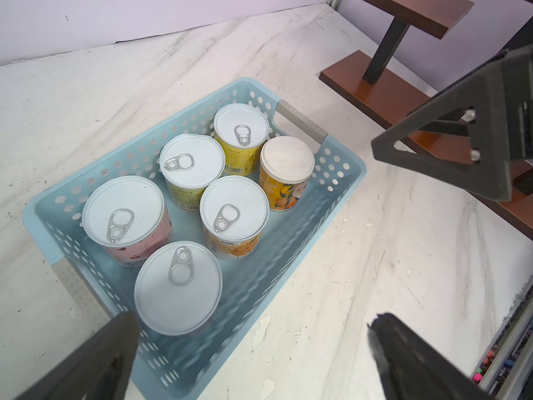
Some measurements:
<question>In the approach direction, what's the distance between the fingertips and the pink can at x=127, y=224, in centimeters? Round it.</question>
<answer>Around 14 centimeters.</answer>
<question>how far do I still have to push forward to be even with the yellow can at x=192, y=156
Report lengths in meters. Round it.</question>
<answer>Around 0.21 meters.</answer>
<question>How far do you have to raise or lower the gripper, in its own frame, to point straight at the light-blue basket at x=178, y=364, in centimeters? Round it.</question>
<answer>16 centimeters down.</answer>
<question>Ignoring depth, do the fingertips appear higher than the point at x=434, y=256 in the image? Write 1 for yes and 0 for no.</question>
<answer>0.</answer>
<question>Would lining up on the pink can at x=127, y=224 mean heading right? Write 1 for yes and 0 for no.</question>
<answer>0</answer>
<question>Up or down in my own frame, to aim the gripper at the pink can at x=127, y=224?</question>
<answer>Down.</answer>
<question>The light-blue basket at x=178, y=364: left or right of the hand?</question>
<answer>Left.</answer>
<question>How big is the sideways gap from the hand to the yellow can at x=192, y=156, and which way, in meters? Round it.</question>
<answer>0.08 meters left.</answer>
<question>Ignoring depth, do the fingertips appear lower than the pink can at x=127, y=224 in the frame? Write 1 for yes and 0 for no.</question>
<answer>1.</answer>
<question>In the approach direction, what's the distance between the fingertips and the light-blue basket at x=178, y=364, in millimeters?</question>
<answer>Around 77 millimeters.</answer>
